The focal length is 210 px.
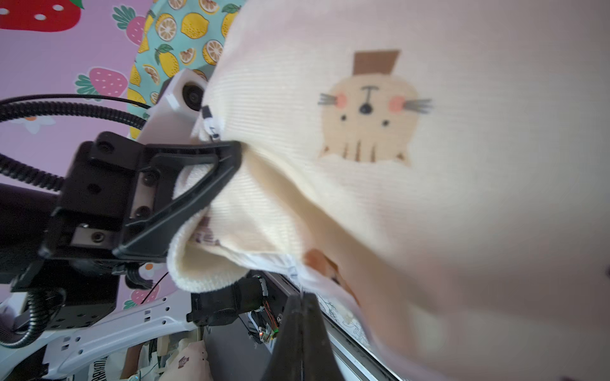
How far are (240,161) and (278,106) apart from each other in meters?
0.035

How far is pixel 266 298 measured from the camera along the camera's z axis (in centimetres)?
44.4

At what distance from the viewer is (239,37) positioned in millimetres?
110

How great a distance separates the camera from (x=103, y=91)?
48.9cm

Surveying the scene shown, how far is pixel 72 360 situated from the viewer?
0.297m

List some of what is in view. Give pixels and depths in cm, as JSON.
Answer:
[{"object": "fabric", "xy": [429, 165], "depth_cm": 6.5}]

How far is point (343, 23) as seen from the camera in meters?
0.078

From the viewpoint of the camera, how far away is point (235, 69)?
10.5 cm

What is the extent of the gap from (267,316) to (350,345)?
188 millimetres

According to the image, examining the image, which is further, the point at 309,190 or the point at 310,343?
the point at 309,190

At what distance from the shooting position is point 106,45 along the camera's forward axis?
0.480 m

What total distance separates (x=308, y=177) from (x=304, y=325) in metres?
0.052

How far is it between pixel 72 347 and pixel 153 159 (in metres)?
0.367

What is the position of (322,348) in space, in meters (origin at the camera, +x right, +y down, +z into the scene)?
(0.006, 0.045, 0.064)

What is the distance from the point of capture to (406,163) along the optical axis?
0.069 metres

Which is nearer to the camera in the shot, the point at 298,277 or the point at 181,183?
the point at 298,277

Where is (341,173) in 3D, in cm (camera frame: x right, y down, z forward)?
(1.6, -0.5, 8.4)

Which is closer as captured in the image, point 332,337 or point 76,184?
point 76,184
